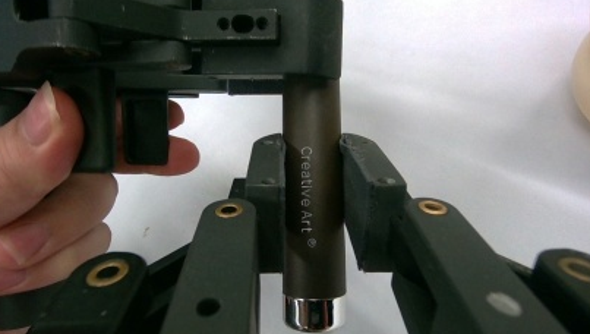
<question>Along the viewing direction, how far away is the spot at pixel <366, 252> in inches? Roughly is fine. Write numbers in words.</question>
<answer>three inches</answer>
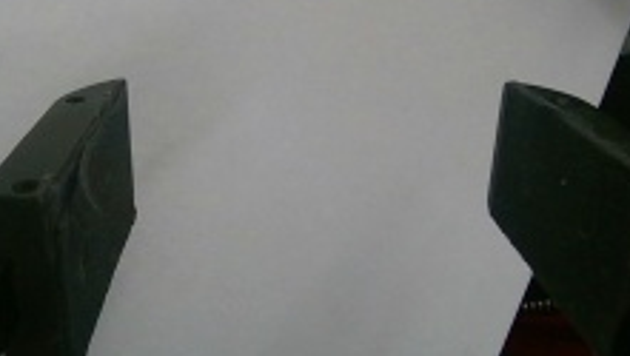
<question>Along the viewing direction, how far away is the spot at pixel <620, 271> in inches? Roughly is fine. Write numbers in words.</question>
<answer>three inches</answer>
